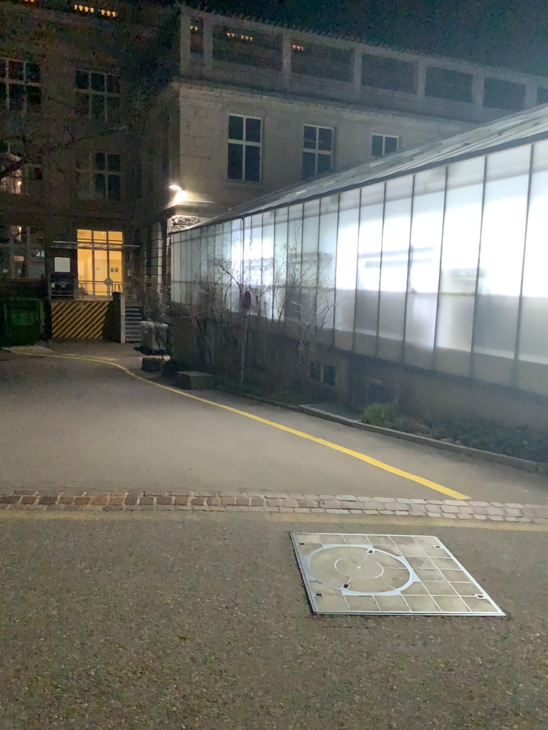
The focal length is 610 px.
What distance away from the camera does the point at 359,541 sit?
421 centimetres

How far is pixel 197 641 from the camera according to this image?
116 inches

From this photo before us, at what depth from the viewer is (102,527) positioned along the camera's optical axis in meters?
4.23

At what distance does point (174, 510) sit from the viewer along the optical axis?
15.1ft

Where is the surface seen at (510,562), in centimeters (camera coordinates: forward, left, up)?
(404, -159, -137)

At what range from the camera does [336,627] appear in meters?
3.12

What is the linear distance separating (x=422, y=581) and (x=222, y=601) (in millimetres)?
1225

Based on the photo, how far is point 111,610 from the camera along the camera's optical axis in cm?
317

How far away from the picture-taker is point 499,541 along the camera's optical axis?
14.3 feet

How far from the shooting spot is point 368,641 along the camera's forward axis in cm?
300

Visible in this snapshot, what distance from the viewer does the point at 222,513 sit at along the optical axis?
4.63 m

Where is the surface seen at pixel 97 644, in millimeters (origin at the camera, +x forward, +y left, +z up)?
(2867, 832, -1362)

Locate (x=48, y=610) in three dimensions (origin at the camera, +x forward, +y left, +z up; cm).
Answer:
(314, 116, -132)

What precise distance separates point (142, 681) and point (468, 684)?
145cm
